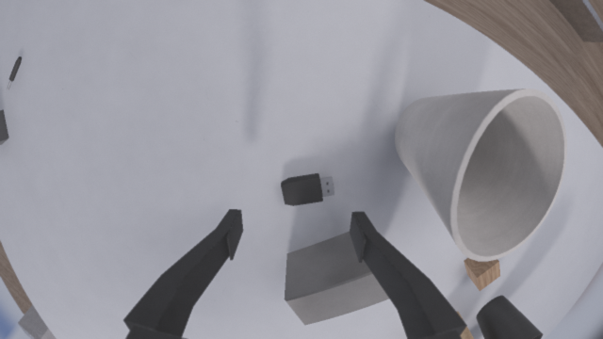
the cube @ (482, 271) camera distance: 0.189 meters
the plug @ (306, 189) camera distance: 0.175 meters
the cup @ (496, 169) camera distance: 0.129 meters
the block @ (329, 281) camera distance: 0.155 meters
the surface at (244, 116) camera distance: 0.166 meters
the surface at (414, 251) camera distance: 0.208 meters
